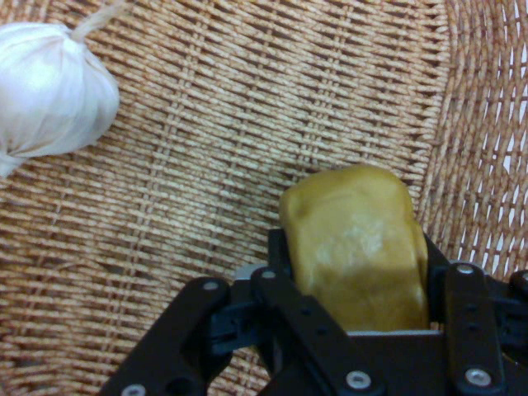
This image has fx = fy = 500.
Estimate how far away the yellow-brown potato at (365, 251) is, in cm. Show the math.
Actual size ≈ 4.4 cm
Endpoints: (294, 268), (423, 238)
Size in the image = √((423 − 294)² + (268 − 238)²) = 132 px
Depth = focal length × actual size / size in the image = 500 × 4.4 / 132 = 16.7 cm
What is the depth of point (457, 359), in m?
0.10
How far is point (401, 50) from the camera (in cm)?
22.7
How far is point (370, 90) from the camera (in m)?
0.22
